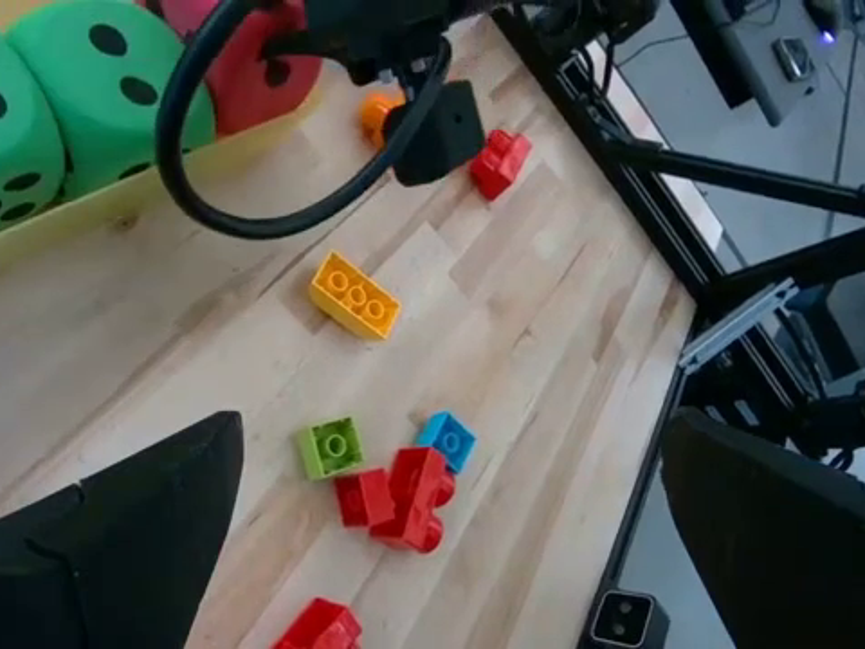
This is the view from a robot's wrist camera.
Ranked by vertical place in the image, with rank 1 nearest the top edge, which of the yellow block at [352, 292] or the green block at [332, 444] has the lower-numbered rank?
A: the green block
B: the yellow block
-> B
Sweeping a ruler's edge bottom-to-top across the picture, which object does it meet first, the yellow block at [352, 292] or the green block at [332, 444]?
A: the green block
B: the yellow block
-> A
